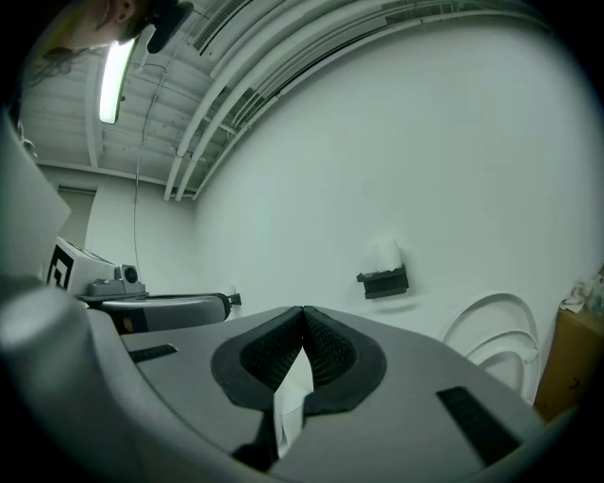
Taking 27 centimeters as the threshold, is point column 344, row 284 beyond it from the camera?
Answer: yes
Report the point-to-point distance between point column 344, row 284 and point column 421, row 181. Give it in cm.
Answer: 53.4
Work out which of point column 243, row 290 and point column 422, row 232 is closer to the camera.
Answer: point column 422, row 232
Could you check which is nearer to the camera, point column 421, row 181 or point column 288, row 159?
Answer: point column 421, row 181
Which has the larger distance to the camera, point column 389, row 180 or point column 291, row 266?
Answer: point column 291, row 266
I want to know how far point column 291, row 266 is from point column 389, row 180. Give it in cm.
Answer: 63.9
